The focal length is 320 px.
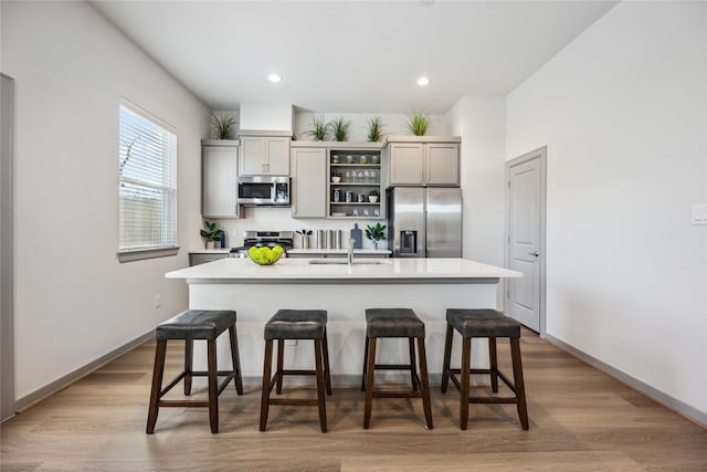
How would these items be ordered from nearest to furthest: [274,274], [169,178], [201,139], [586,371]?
[274,274], [586,371], [169,178], [201,139]

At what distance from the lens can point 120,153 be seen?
9.87 ft

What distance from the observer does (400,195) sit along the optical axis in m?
4.32

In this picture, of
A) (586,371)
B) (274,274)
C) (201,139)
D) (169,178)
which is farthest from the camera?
(201,139)

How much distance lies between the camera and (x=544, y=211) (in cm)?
349

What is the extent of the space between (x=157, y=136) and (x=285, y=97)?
1.68 m

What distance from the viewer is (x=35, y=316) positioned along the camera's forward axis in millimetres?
2146

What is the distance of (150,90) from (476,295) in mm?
3783

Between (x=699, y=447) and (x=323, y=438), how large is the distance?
206 cm

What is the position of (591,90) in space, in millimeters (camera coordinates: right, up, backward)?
(2099, 1286, -2826)

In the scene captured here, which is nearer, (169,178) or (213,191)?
(169,178)

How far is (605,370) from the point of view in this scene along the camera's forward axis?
2.66 m

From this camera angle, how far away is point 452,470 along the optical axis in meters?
1.58

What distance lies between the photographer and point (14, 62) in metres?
2.01

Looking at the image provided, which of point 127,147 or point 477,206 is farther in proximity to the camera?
point 477,206

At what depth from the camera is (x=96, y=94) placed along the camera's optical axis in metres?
2.68

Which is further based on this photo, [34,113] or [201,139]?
[201,139]

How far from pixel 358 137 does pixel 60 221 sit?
3756mm

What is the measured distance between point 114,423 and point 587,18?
457 cm

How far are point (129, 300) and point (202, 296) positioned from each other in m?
1.30

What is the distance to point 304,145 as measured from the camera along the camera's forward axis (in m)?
4.64

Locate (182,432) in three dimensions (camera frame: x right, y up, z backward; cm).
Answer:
(-98, -113, -185)

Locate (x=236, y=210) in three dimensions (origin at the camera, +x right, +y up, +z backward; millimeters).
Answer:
(-1692, 369, -4652)
